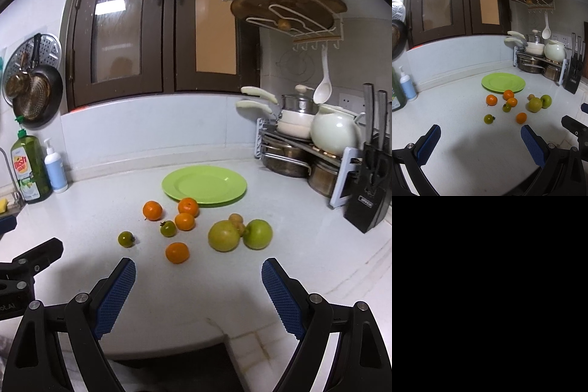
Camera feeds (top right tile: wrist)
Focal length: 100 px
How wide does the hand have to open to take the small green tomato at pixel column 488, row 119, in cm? ~2.9 centimeters
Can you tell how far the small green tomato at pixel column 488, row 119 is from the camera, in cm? ~27.0 centimeters
